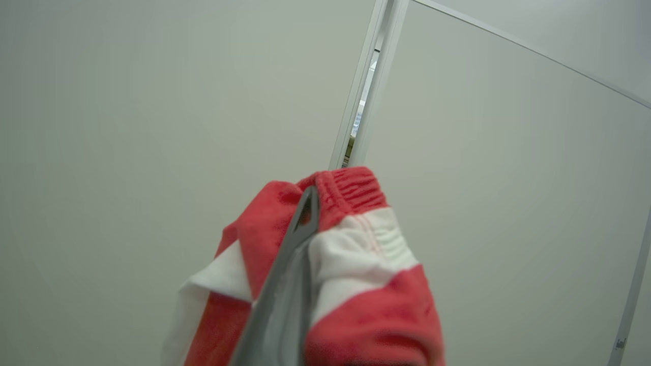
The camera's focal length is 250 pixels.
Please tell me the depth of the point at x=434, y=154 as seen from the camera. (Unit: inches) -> Around 25.0 in.
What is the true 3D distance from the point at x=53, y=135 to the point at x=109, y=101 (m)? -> Estimated: 0.133 m.
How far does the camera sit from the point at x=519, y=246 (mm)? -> Depth: 704 mm.
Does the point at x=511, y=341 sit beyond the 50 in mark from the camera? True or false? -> false
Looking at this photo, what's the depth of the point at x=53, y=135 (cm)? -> Its depth is about 48.5 cm.
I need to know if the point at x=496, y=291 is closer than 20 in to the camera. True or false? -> false
